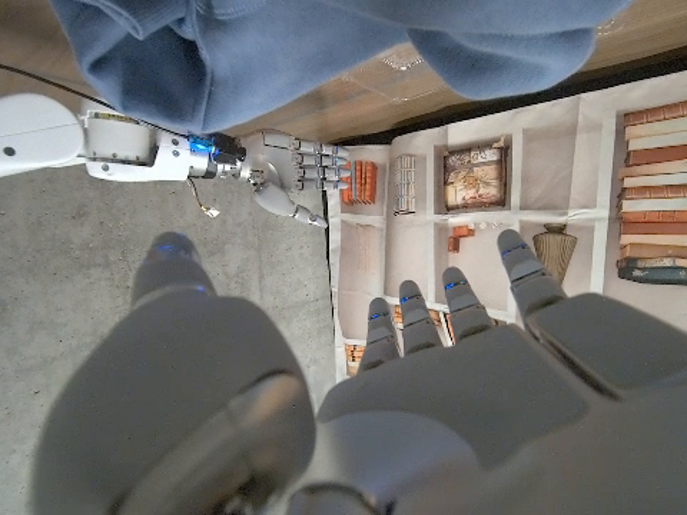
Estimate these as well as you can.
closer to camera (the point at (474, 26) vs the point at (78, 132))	point at (474, 26)
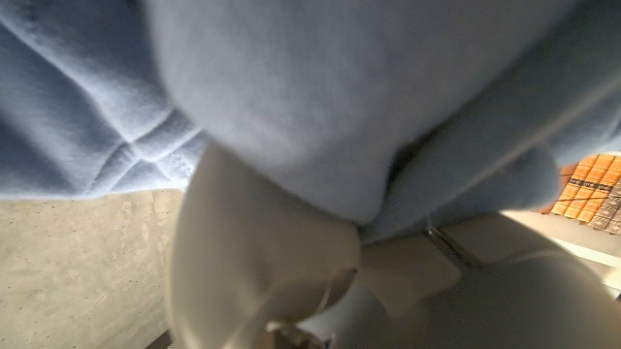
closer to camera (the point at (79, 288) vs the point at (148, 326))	point at (79, 288)
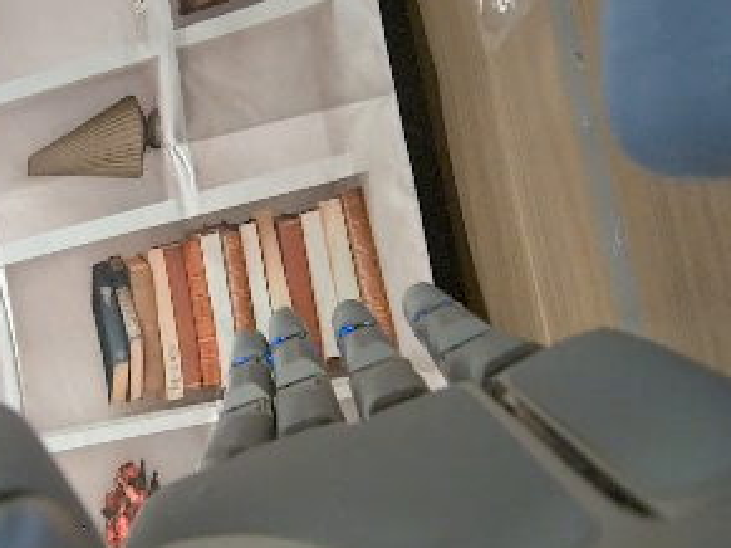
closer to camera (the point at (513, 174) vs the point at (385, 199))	point at (513, 174)
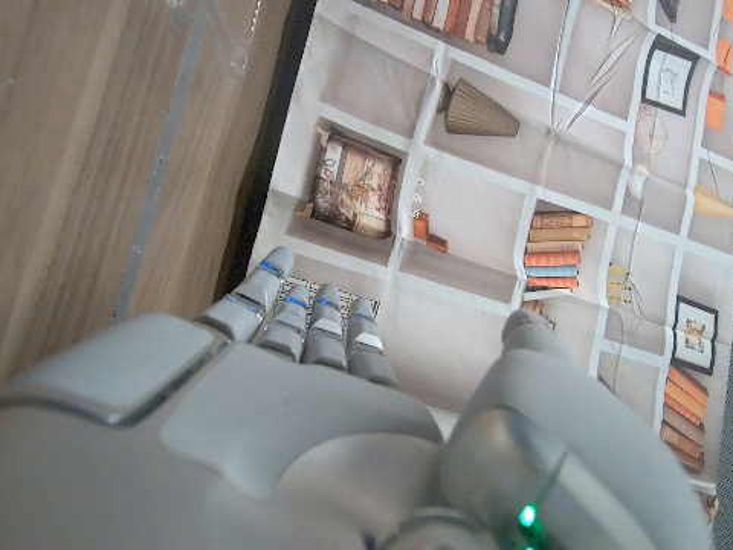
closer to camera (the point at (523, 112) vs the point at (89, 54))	point at (89, 54)
